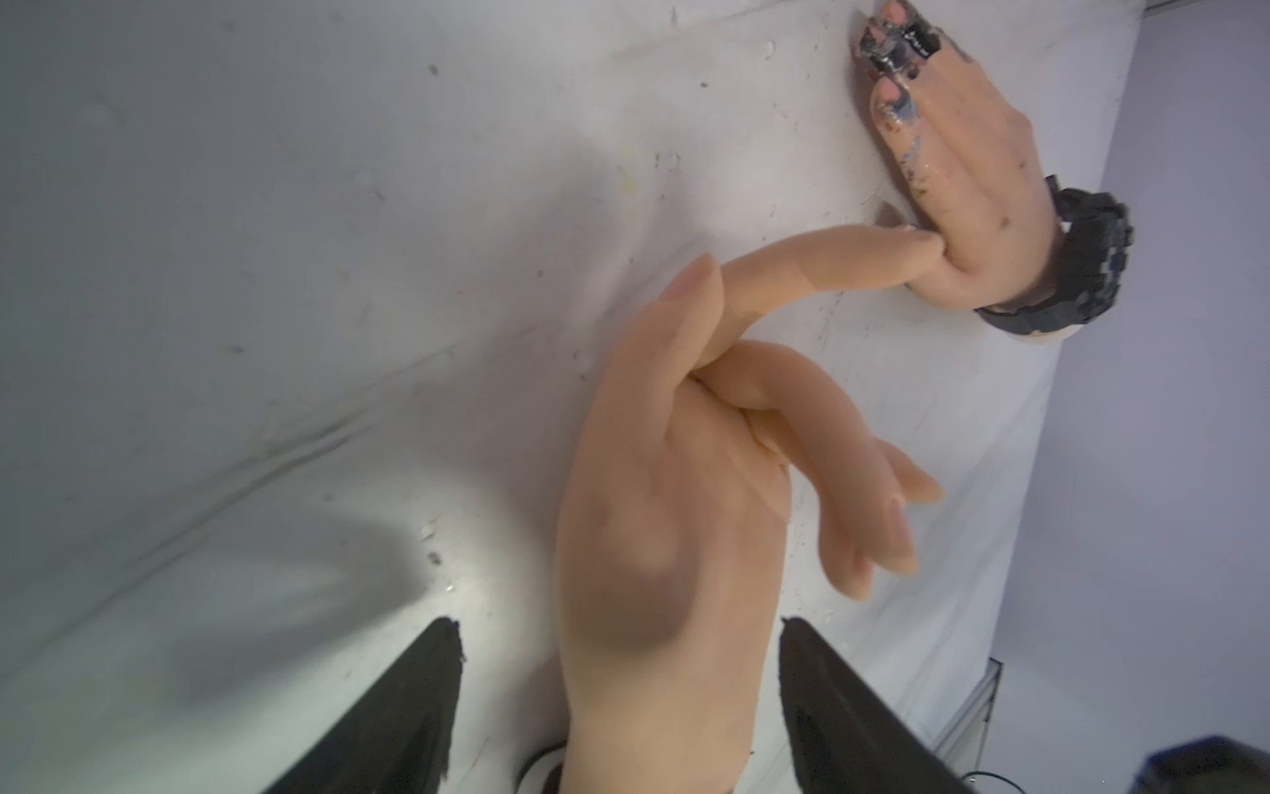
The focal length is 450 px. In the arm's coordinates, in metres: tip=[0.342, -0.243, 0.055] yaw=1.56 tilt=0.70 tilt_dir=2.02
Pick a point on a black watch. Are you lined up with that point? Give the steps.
Black watch: pixel (1091, 255)
Where the gripper would land, going straight down: (625, 643)
Error right in the picture ≈ 0.271 m
Error up in the picture ≈ 0.089 m
Picture right, in the arm's axes = (cos(yaw), sin(yaw)) = (cos(1.56), sin(1.56)) = (0.011, 1.000)
Picture up, in the arm's axes = (-sin(yaw), cos(yaw)) = (-1.000, 0.011)
Move = error right × picture right + error up × picture up = 0.271 × (0.011, 1.000) + 0.089 × (-1.000, 0.011) = (-0.086, 0.272) m
New position = tip + move = (0.342, -0.243) + (-0.086, 0.272) = (0.256, 0.029) m
Distance to move = √((-0.086)² + 0.272²) = 0.285 m
Lined up (within 0.02 m)? 0.285 ≥ 0.02, so no
